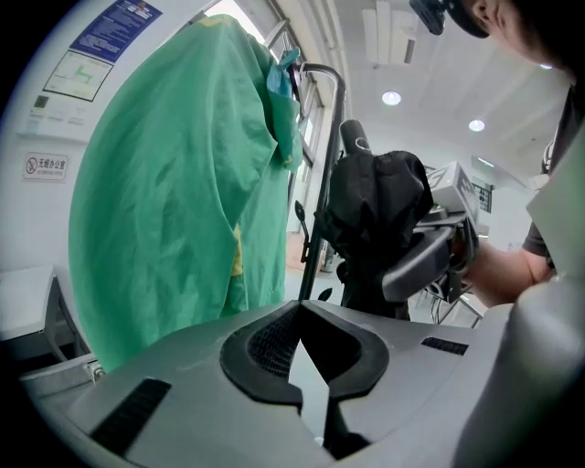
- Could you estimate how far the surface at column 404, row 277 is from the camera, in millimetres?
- 80 mm.
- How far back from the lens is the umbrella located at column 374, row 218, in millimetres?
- 95 mm.
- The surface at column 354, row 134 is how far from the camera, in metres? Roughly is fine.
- 0.14 m.
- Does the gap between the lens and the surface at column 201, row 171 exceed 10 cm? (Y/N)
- N.
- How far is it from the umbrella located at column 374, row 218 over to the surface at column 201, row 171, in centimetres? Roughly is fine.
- 12 cm.
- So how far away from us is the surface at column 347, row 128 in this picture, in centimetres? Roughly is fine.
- 14 cm.
